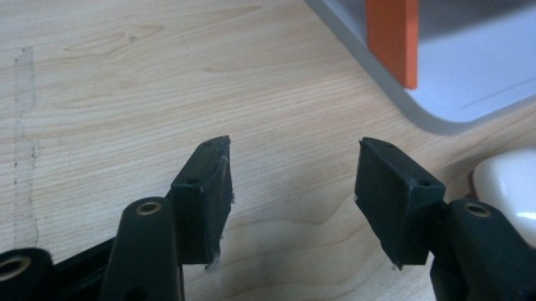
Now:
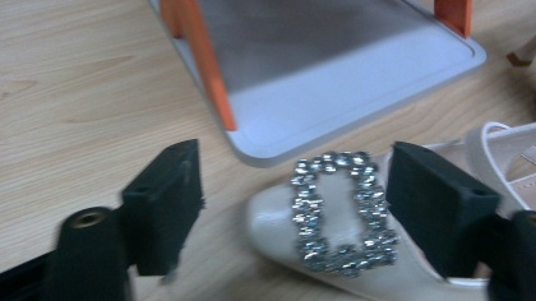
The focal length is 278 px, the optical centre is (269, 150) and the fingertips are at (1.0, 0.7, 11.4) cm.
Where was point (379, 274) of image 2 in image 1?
out of view
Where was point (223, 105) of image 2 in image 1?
[413, 56]
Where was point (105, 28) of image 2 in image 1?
out of view
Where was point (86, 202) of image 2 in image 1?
[248, 160]
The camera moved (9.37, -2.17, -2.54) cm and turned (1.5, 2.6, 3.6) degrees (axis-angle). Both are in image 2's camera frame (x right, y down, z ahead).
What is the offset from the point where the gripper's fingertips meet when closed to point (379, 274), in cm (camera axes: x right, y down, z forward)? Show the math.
In image 1: out of view, so can't triangulate
Depth ≈ 12.8 cm
Right of the camera = (x − centre x) × depth / focal length = (379 − 269) × 12.8 / 278 = 5.1 cm
Down from the camera = (y − centre y) × depth / focal length = (274 − 150) × 12.8 / 278 = 5.7 cm
Offset = (right, down, depth) − fingertips = (5.1, 5.7, 12.8) − (1.0, 0.7, 11.4) = (4.1, 5.0, 1.4) cm
Between the fingers? no
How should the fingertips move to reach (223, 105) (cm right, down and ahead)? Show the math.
In image 1: (413, 56)
Lens distortion: small
Corrected for the turn = (413, 56) rotated by (-1.5, -2.6, -3.6) degrees = (390, 58)
Disparity in x = 390 − 223 = 167 px
Pixels from centre = 390 − 269 = 121 px
Depth = (focal length × move right − pixels from centre × move ahead) / disparity = (278 × 9.37 − 121 × (-2.54)) / 167 = (2604.86 − (-307.34)) / 167 = 2912.2 / 167 = 17.4 cm
Right of the camera = (x − centre x) × depth / focal length = (223 − 269) × 17.4 / 278 = -2.9 cm
Down from the camera = (y − centre y) × depth / focal length = (105 − 150) × 17.4 / 278 = -2.8 cm
Offset = (right, down, depth) − fingertips = (-2.9, -2.8, 17.4) − (1.0, 0.7, 11.4) = (-3.9, -3.5, 6.0) cm
Between the fingers? no
